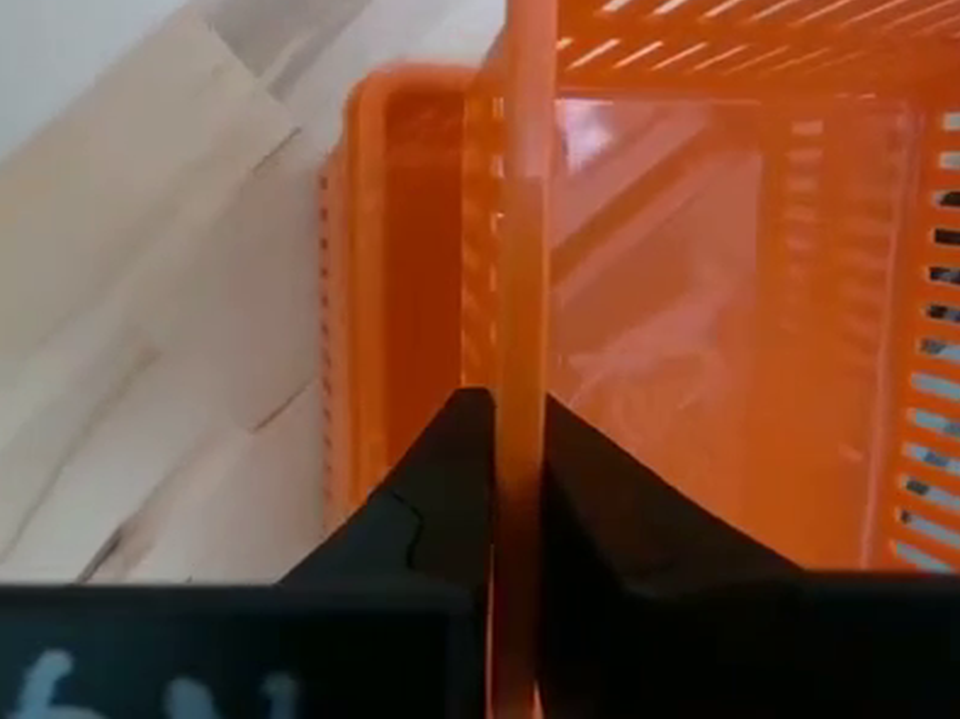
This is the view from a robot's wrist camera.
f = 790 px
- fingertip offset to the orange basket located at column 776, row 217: right by 8 centimetres, up by 1 centimetre, forward by 8 centimetres
